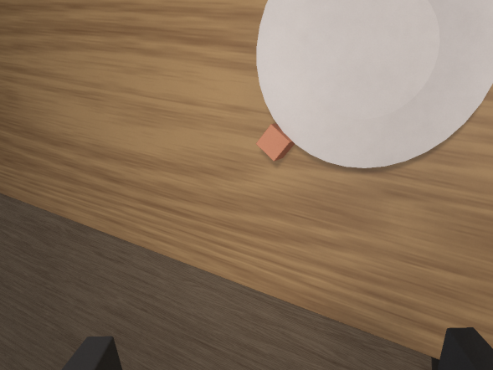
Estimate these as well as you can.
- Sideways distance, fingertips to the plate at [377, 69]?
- 9.2 cm right.
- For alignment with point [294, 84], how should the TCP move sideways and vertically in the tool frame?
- 2.2 cm right and 5.6 cm up.
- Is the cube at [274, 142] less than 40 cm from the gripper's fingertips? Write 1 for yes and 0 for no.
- 1
